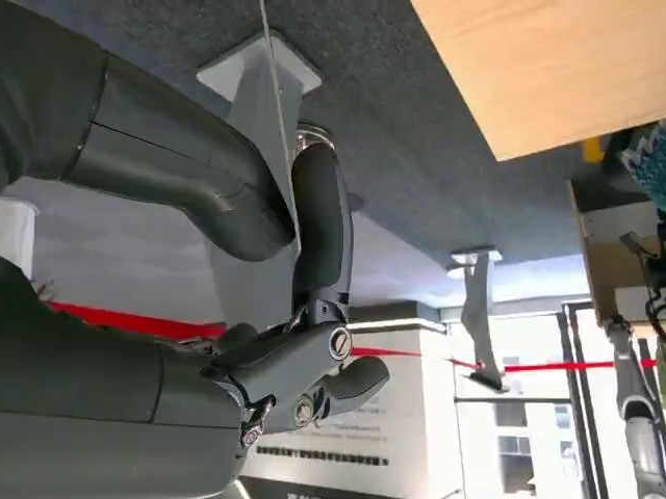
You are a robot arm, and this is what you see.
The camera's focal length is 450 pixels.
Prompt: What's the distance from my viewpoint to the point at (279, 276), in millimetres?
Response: 1227 millimetres.

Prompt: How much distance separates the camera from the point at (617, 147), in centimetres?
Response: 91.3 centimetres.

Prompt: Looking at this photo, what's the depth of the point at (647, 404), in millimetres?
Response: 1519 millimetres.

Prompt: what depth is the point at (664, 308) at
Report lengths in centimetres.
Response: 163.5 centimetres.

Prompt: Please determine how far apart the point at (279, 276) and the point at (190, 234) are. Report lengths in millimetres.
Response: 1843 millimetres.

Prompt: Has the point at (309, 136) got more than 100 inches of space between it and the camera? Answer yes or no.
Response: No.

